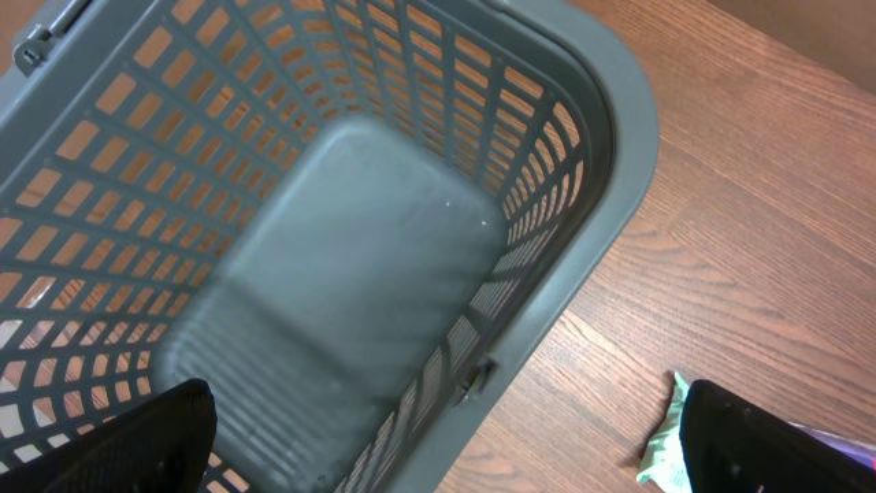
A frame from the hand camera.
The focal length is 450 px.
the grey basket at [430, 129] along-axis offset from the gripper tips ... 35.1cm
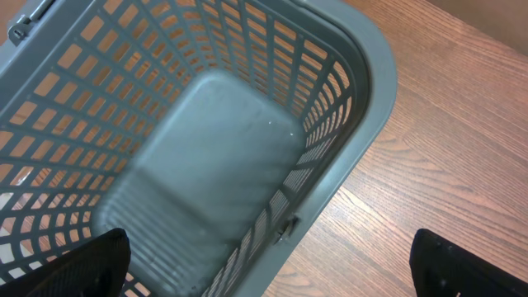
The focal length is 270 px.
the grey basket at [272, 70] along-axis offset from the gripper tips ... 29.5cm
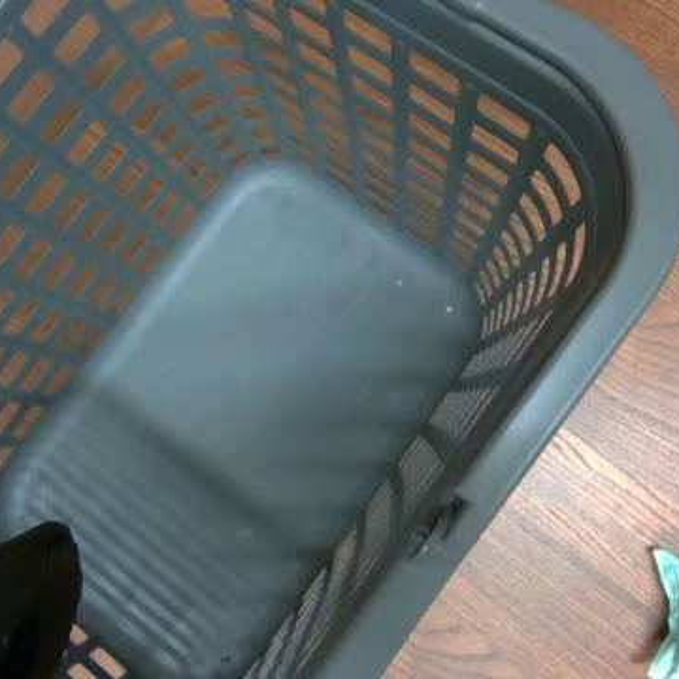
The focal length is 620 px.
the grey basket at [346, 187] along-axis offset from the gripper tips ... 39.4cm
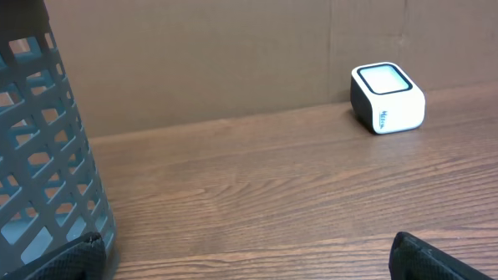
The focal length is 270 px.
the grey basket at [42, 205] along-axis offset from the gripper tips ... 8.1cm
